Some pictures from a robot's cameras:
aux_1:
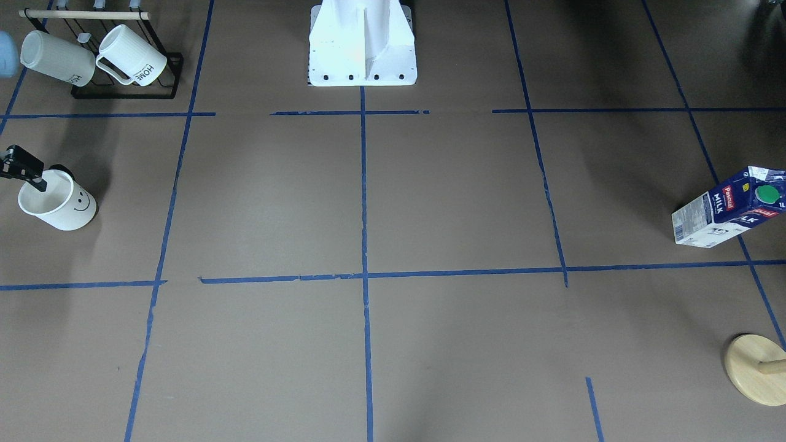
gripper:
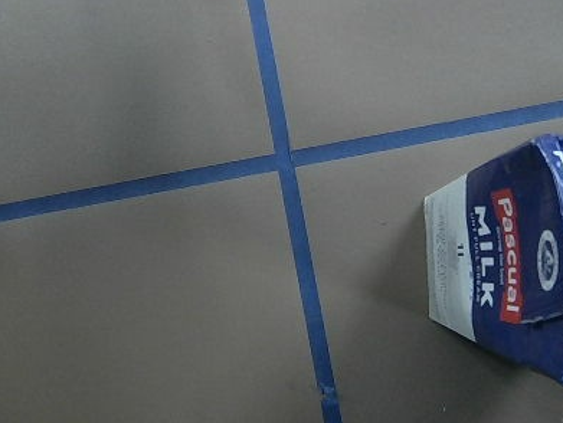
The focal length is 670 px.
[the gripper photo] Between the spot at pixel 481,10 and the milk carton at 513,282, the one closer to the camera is the milk carton at 513,282.
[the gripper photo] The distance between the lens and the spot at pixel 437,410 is 372 mm.
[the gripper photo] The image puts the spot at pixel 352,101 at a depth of 385 mm.
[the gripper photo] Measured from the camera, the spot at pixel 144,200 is 387 mm away.
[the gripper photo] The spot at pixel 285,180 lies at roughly 384 mm from the camera.
